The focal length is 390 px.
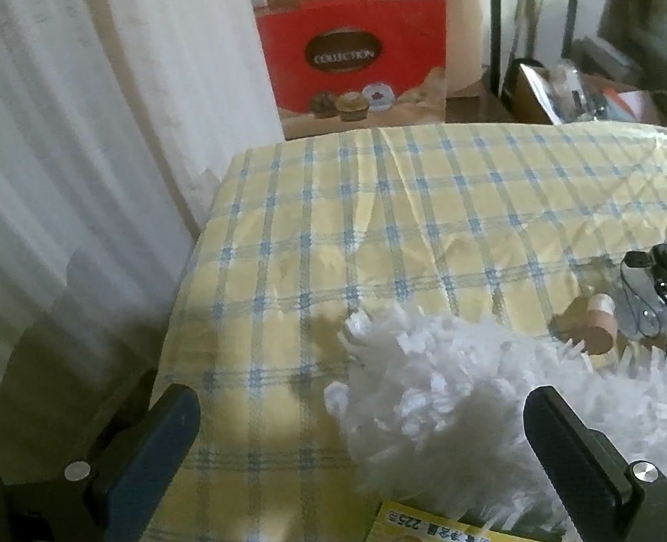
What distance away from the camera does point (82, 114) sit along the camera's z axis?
24.3 cm

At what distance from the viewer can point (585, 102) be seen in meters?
0.54

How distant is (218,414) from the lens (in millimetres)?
195

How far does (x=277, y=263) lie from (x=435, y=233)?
0.10 metres

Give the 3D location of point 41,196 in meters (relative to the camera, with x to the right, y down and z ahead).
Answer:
(-0.249, -0.064, 0.255)

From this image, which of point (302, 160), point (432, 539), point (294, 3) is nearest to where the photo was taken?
point (432, 539)

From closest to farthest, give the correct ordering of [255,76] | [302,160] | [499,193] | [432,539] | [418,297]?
[432,539]
[418,297]
[499,193]
[302,160]
[255,76]

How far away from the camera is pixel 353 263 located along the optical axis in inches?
9.50

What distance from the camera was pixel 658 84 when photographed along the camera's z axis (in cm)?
54.5

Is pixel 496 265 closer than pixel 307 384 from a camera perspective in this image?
No

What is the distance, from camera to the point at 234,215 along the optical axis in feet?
0.94

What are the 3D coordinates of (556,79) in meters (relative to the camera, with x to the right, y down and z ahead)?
(0.410, -0.362, 0.571)

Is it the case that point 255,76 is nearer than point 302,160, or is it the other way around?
point 302,160

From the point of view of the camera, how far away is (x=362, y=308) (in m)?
0.22

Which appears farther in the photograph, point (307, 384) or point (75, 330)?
point (75, 330)

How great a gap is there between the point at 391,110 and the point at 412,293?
0.47m

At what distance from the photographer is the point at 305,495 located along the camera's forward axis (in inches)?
6.41

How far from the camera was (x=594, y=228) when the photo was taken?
0.741 ft

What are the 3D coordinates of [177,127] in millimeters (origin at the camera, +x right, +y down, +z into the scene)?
(-133, -120, 293)

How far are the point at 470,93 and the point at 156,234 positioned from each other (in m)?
0.63

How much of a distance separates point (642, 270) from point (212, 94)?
392 mm

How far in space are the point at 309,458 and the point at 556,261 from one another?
0.19 metres

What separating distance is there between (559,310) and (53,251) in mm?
396
